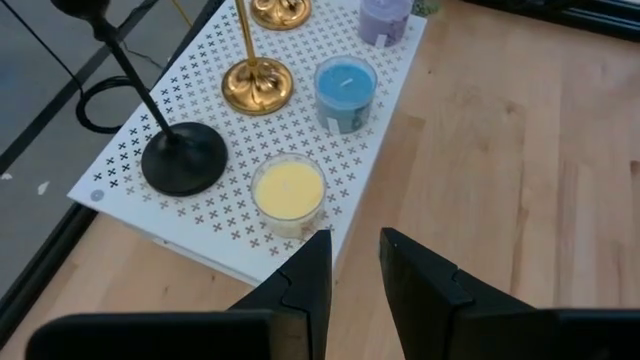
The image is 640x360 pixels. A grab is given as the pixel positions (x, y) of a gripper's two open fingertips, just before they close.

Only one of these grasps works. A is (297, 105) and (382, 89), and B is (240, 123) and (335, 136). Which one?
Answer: A

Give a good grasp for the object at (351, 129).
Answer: [[301, 98], [383, 108]]

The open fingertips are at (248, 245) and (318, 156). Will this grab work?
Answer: Yes

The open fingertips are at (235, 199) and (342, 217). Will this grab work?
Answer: Yes

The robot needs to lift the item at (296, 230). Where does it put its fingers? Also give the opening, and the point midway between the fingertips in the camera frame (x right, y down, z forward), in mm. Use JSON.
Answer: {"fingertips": [[241, 209], [339, 192]], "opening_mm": 72, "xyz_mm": [-23, 12, 235]}

